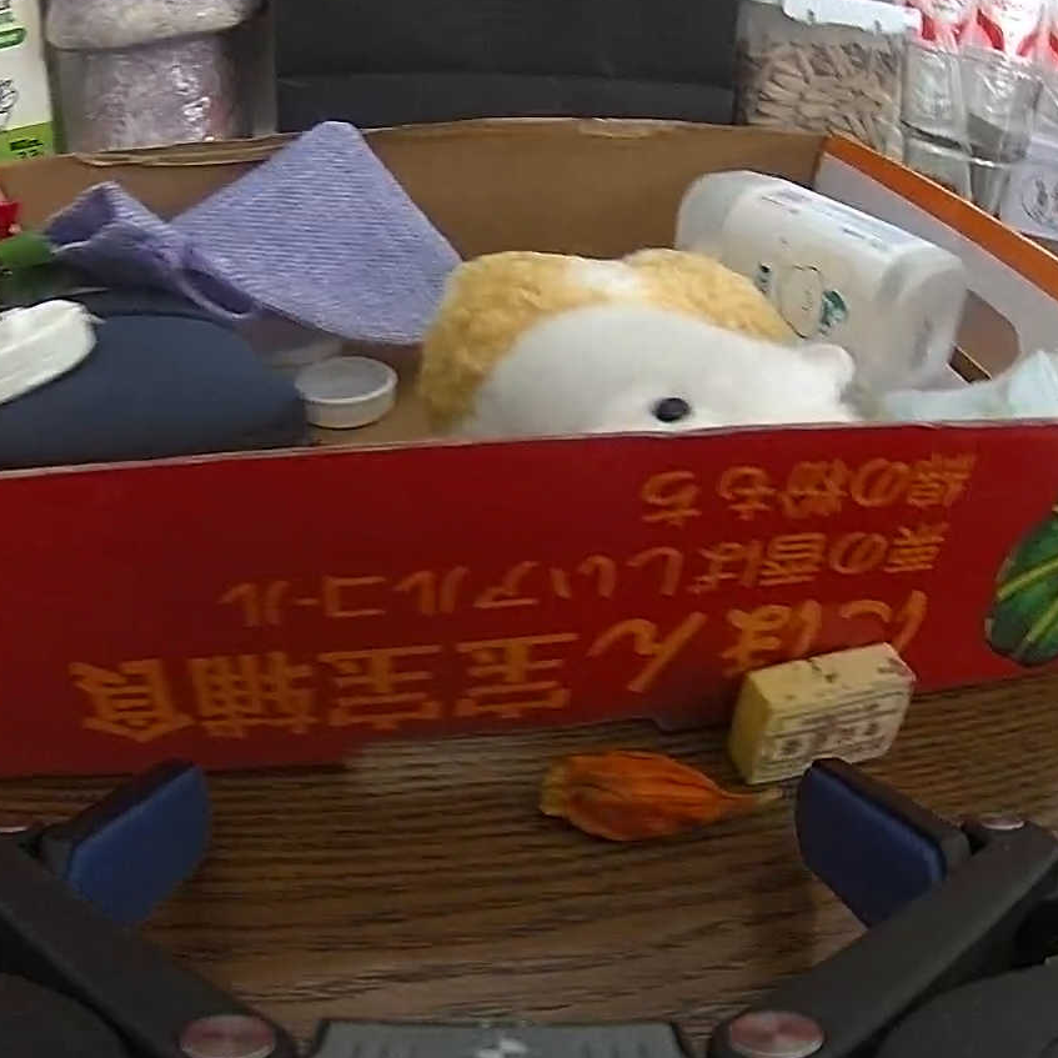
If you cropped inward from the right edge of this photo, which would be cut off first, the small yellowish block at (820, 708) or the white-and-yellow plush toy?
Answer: the small yellowish block
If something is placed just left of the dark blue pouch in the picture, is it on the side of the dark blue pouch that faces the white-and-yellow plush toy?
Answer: no
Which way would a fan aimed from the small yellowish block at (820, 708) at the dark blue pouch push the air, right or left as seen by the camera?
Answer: left
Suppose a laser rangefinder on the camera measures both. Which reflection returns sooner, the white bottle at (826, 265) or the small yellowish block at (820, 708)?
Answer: the small yellowish block
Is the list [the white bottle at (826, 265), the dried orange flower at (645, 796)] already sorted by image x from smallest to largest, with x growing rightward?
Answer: no
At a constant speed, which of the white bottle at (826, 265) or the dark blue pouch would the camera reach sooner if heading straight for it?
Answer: the dark blue pouch
